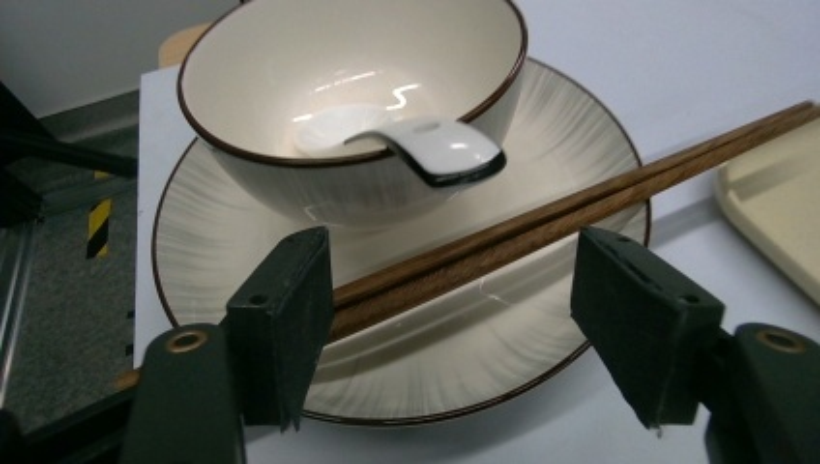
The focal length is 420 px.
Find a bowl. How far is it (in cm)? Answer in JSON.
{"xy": [380, 62], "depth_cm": 18.4}
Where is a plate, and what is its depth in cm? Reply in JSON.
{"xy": [470, 348], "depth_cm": 14.1}
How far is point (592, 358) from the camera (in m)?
0.144
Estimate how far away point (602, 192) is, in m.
0.138
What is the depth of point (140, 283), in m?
0.178
